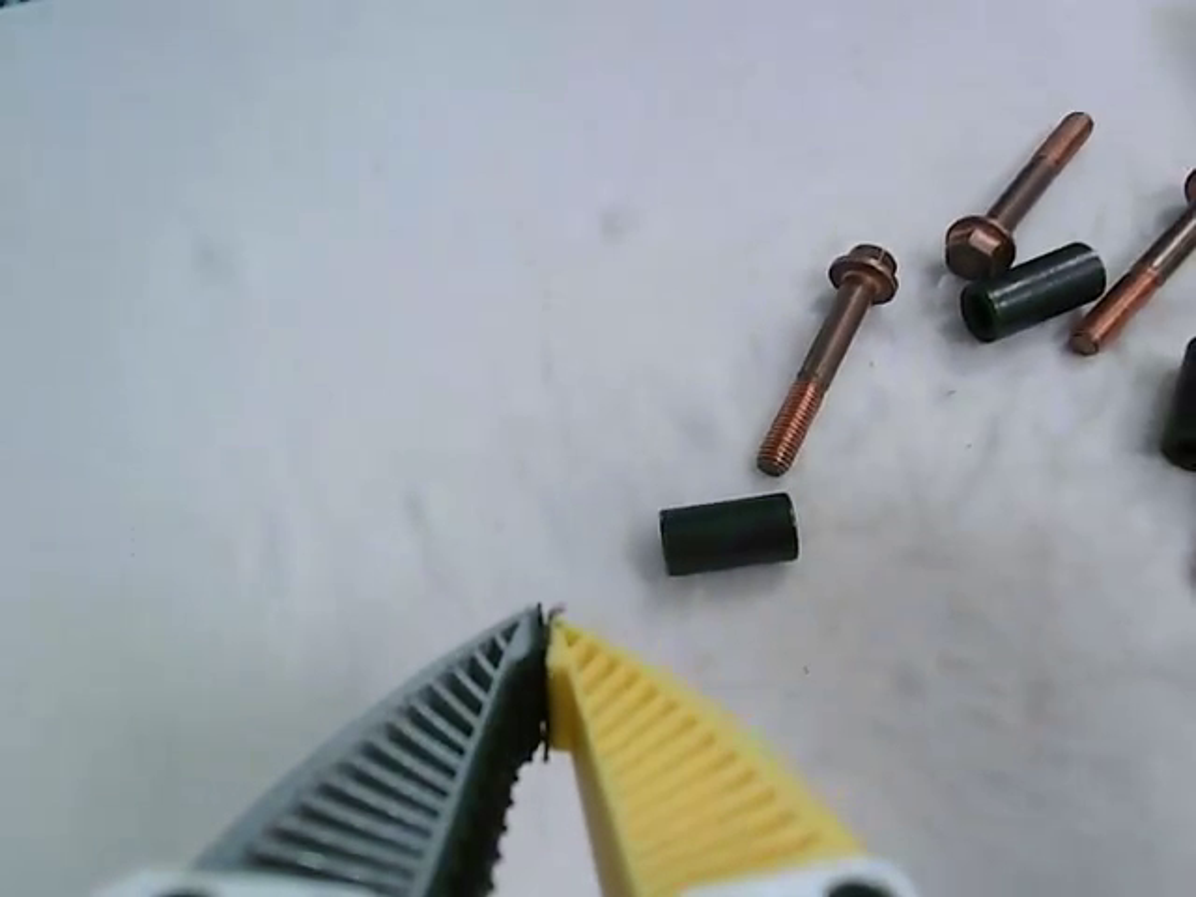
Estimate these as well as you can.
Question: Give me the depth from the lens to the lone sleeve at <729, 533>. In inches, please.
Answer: 8.3 in

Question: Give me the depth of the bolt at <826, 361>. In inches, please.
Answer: 9.2 in

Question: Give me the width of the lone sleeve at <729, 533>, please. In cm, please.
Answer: 1.7 cm

